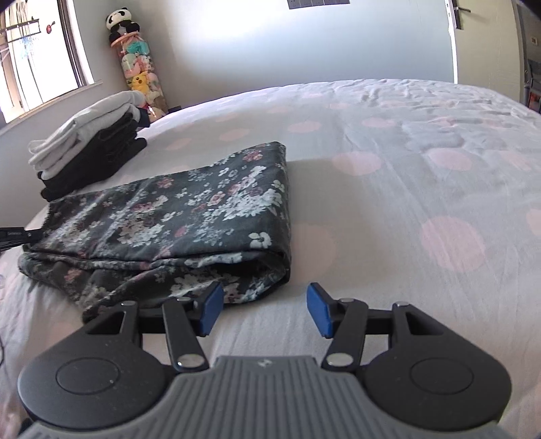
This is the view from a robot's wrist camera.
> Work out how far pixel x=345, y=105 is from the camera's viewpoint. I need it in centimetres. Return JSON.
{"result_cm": 55.9}
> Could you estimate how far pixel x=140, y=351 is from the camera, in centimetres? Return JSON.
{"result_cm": 5.4}
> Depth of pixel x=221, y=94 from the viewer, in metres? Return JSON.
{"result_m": 1.837}
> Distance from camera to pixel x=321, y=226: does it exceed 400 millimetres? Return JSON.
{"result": false}
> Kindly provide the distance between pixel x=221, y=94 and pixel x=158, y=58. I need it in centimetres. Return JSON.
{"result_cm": 71.4}
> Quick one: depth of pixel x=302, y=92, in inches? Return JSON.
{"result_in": 31.0}
